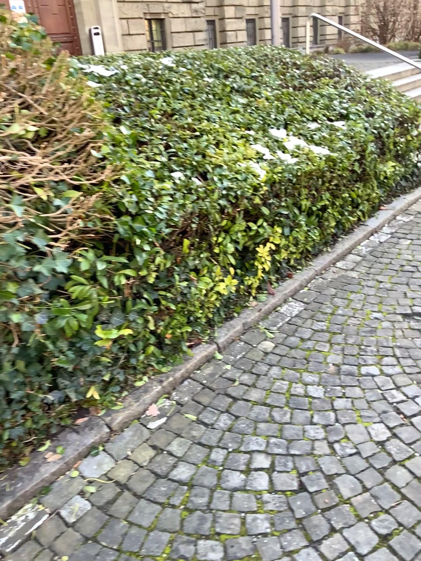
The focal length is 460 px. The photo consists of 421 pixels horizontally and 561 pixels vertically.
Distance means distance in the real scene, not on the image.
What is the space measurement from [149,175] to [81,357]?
97 centimetres

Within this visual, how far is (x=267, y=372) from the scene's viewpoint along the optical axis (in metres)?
2.44

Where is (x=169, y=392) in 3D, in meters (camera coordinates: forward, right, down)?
(2.32, -0.20, 0.59)

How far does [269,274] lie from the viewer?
10.4 feet

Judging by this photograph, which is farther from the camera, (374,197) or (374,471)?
(374,197)

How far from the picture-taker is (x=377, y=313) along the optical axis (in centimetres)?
285

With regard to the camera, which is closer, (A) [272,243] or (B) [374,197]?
(A) [272,243]

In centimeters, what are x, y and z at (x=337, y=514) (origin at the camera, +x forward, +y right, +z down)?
(166, 46, 86)

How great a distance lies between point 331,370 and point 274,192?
1.30 metres

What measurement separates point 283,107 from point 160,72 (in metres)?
1.06

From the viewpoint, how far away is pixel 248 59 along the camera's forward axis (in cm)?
448

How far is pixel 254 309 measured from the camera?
300 centimetres

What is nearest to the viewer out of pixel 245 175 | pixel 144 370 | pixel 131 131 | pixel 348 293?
pixel 144 370

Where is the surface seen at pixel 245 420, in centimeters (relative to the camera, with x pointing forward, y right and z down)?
(213, 17, 67)

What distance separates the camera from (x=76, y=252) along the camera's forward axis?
2.10 meters

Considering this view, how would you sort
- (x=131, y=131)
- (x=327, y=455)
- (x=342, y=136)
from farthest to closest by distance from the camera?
(x=342, y=136) → (x=131, y=131) → (x=327, y=455)

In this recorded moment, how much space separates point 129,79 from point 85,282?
5.69 feet

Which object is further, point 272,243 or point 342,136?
point 342,136

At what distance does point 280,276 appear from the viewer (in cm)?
331

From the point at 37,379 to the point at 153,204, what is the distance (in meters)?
1.01

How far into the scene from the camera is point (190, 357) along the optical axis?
254 centimetres

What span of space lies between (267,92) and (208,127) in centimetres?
110

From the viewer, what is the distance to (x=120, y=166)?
85.8 inches
